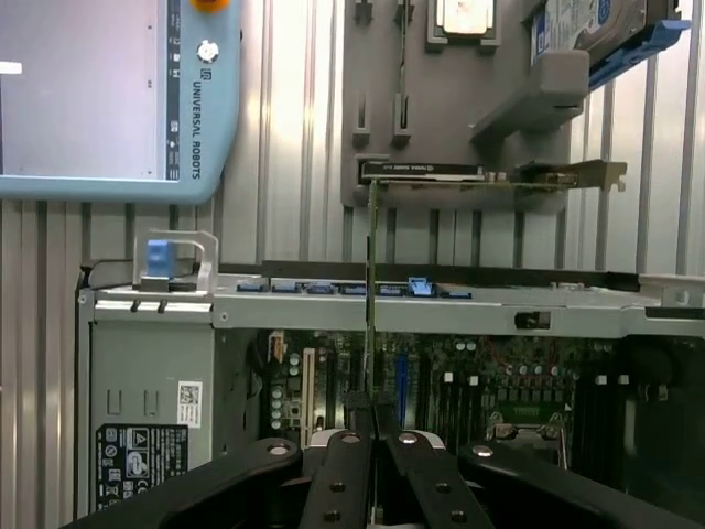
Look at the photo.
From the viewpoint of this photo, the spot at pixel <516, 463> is 94 mm away.
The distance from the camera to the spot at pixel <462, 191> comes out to 392 mm.
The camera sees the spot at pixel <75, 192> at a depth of 357 mm.
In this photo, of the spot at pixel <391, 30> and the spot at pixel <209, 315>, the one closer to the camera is the spot at pixel <209, 315>.
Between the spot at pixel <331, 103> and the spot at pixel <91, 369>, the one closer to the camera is the spot at pixel <91, 369>.
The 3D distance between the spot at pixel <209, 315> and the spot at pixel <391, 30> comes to 307 mm.
